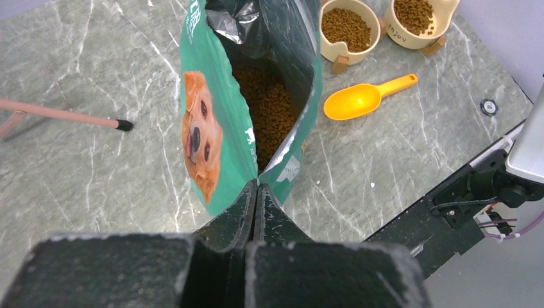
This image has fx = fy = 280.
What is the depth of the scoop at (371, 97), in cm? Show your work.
Physical span ≈ 5.1 cm
Opposite edges: (367, 83), (375, 108)
Span in the image = √((375 - 367)² + (108 - 83)²) = 26 px
Distance from the camera = focal length · physical span / span in the image = 280 · 5.1 / 26 = 54.9 cm
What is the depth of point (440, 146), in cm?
56.1
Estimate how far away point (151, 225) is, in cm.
46.7
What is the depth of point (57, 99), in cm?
49.3
